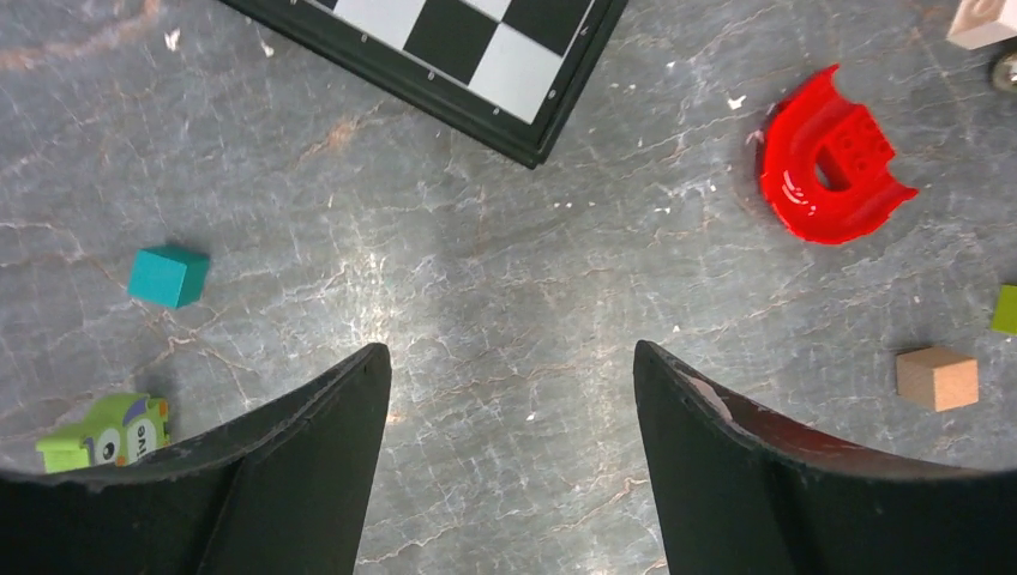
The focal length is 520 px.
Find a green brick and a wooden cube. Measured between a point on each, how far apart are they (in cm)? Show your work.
Green brick: at (170, 268), depth ~ 26.3 cm
Wooden cube: at (937, 371), depth ~ 31.9 cm
Gap across the image ~ 44.3 cm
Depth gap = 31.9 - 26.3 = 5.6 cm
Total distance = sqrt(gap across the image**2 + depth gap**2) = sqrt(44.3**2 + 5.6**2) = 44.7 cm
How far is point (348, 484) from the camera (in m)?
0.110
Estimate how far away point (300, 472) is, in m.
0.086
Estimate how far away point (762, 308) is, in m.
0.331
